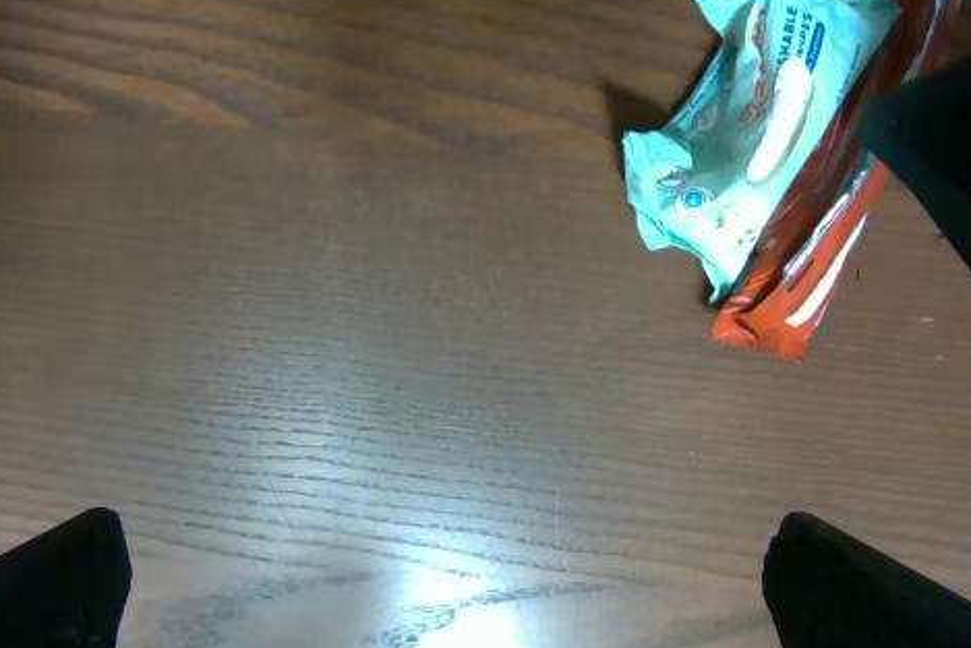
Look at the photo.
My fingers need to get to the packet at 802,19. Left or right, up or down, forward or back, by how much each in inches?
Right: 4.8 inches, up: 2.4 inches, forward: 7.0 inches.
